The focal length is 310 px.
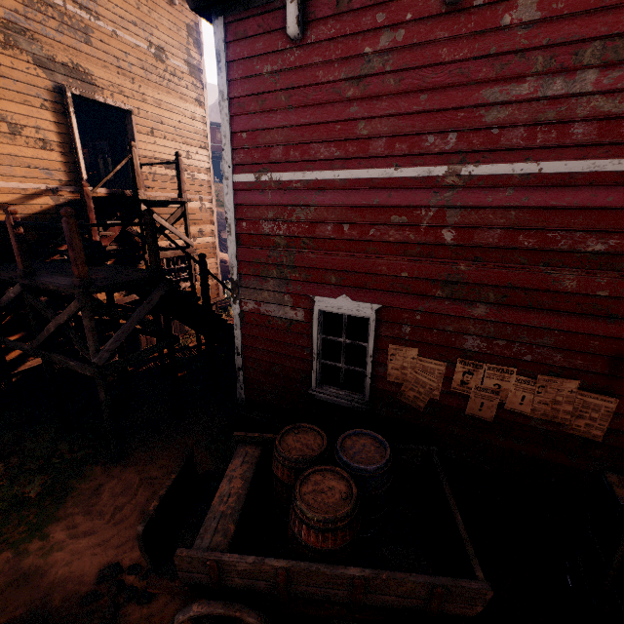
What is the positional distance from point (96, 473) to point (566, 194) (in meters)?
8.04

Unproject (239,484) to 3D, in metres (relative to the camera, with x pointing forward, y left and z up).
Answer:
(3.63, 0.84, -2.00)

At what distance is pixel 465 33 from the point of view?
10.3 ft

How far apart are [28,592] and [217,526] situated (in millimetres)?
3009

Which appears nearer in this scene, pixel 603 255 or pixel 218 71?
pixel 603 255

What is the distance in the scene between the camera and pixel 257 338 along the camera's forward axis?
540 centimetres

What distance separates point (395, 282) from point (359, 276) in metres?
0.50

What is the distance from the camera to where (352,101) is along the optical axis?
3.76m

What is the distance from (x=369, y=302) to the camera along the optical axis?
434 cm

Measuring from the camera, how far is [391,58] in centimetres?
346

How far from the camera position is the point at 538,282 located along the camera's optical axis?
3436 mm

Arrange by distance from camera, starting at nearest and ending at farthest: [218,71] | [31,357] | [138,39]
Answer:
[218,71], [31,357], [138,39]

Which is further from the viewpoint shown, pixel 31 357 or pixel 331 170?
pixel 31 357

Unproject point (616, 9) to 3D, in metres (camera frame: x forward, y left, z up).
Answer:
(2.68, -2.62, 2.60)

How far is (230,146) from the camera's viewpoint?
4582 millimetres

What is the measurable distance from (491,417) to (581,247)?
2.24 m

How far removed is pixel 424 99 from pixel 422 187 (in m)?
0.91

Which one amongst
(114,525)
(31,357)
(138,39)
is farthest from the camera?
(138,39)

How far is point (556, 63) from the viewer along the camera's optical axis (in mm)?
2920

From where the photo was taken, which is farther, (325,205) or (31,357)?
(31,357)

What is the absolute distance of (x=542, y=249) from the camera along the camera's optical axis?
3342mm

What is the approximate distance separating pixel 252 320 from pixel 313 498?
306cm

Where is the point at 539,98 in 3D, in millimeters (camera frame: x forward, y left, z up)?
(3035, -2215, 2072)
